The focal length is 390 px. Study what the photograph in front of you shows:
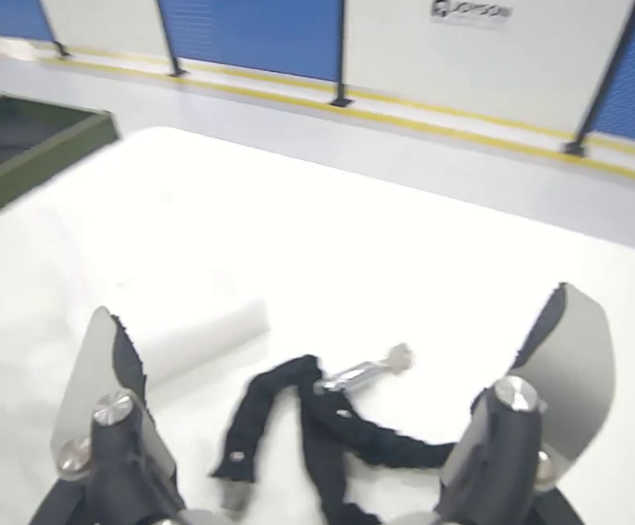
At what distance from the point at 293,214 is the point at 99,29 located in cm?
385.0

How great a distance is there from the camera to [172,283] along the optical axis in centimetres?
39.3

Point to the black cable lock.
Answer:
(355, 440)

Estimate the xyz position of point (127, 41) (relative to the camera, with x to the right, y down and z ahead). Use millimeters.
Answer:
(-1585, -1850, 3265)

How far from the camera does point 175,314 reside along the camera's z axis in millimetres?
362

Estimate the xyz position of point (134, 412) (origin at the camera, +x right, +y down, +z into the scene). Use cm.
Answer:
(-4.1, 3.3, 8.2)

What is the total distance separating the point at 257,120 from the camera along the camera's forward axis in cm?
265.7

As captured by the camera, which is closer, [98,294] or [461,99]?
[98,294]

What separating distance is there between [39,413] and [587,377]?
1.248 feet

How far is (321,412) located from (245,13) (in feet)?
10.043

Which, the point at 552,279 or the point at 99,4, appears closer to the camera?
the point at 552,279

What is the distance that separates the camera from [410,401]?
0.315 meters

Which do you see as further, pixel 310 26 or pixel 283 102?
pixel 283 102

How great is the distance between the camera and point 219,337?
332 millimetres

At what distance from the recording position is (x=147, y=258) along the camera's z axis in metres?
0.420

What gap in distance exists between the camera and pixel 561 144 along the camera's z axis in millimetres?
2288

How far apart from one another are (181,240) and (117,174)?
20.1 cm

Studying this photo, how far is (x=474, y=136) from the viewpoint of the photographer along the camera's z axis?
238.6 cm
